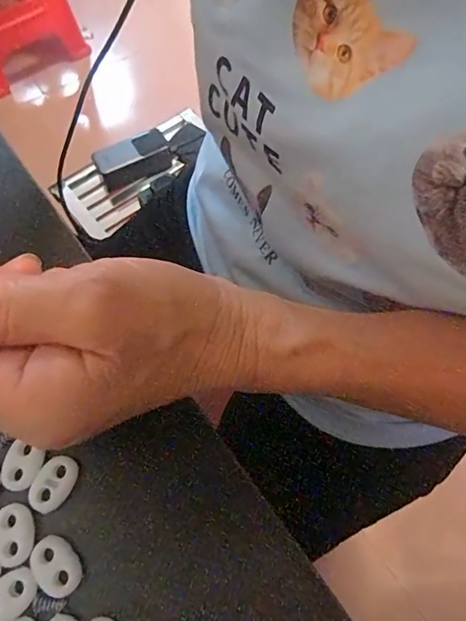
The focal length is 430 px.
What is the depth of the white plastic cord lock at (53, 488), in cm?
18.0
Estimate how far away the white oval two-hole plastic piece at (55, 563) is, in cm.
16.9
